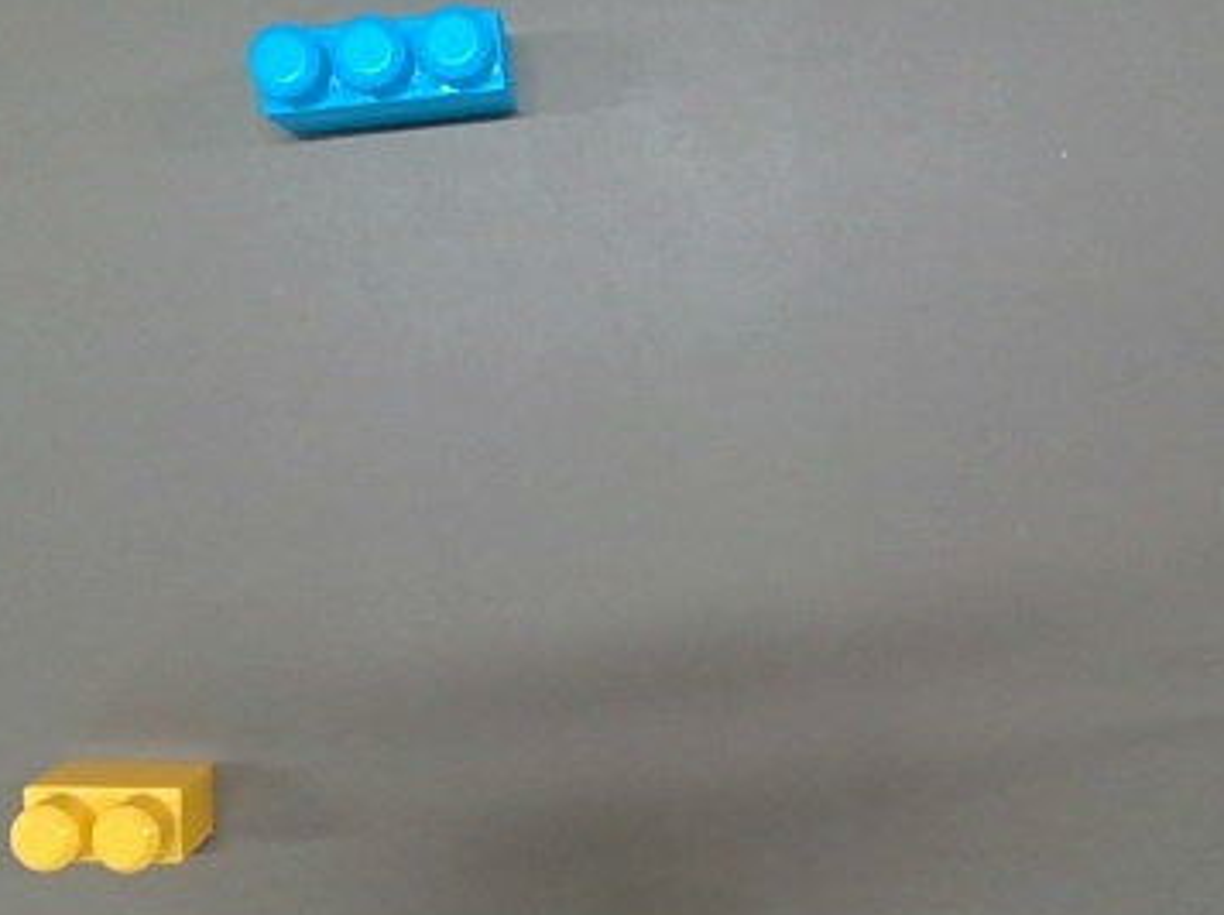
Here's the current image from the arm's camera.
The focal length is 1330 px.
Prompt: If this image were projected onto a thin screen and watched from behind the screen, would the longer blue block at 413,66 appear to the right or left of the yellow block at 128,817?
(a) right
(b) left
Response: b

Prompt: Which would a vertical shutter slit moving right-to-left across the frame expose first, the longer blue block at 413,66 or the yellow block at 128,817?
(a) the longer blue block
(b) the yellow block
Response: a

Prompt: In image coordinates where y increases downward, which object has the smaller y value: the longer blue block at 413,66 or the yellow block at 128,817?
(a) the yellow block
(b) the longer blue block
Response: b

